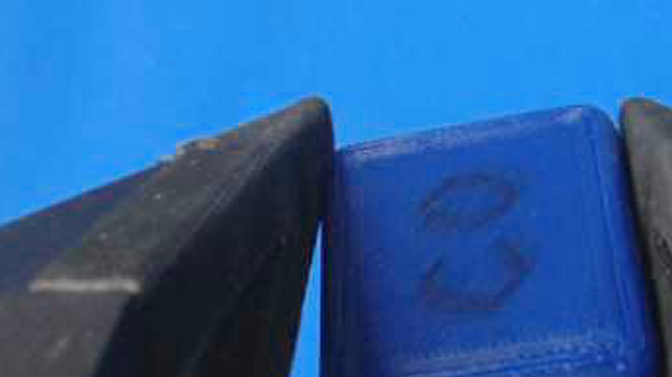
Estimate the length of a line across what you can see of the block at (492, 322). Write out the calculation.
Actual size ≈ 3.3 cm
Opposite edges: (322, 349), (646, 298)
Size in pixels = √((646 − 322)² + (349 − 298)²) = 328 px
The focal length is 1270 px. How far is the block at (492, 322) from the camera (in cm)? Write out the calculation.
Depth = focal length × actual size ÷ size in pixels = 1270 × 3.3 ÷ 328 = 12.8 cm
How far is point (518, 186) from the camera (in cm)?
13.6
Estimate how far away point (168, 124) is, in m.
0.34
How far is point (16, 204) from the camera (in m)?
0.33
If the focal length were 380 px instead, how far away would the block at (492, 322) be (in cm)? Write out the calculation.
Depth = focal length × actual size ÷ size in pixels = 380 × 3.3 ÷ 328 = 3.8 cm
